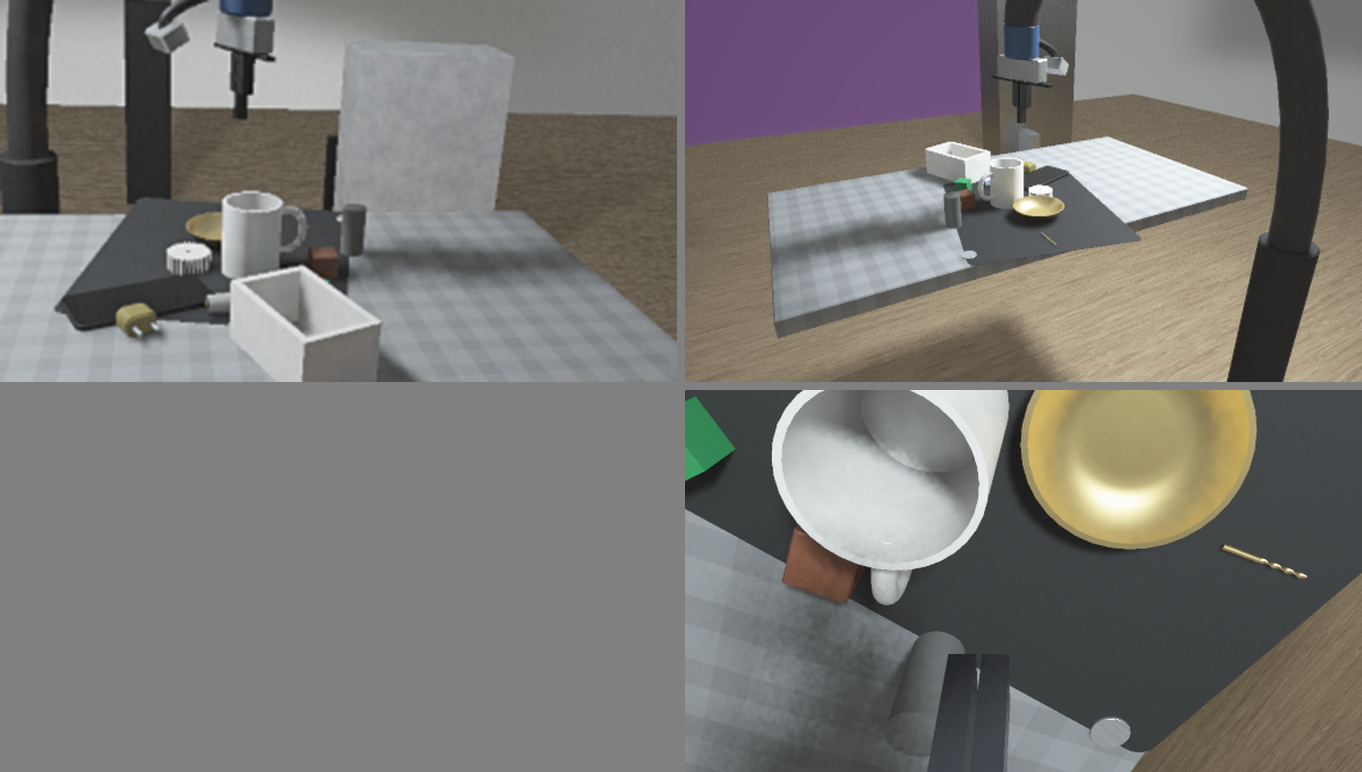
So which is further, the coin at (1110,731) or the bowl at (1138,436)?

The coin

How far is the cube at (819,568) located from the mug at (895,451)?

65 mm

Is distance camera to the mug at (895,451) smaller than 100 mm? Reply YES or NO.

NO

